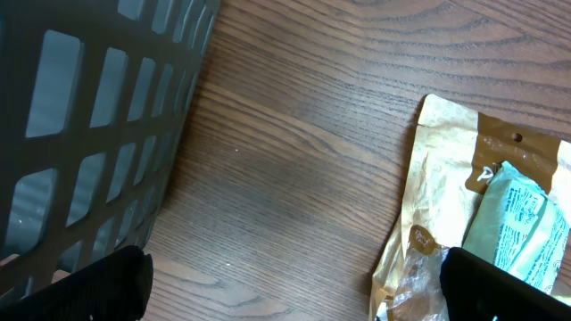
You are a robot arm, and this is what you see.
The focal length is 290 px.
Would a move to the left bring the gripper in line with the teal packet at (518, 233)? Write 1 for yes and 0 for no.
0

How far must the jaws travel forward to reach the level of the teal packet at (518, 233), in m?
0.082

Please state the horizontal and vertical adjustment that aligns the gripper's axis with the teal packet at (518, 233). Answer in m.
right by 0.157, down by 0.056

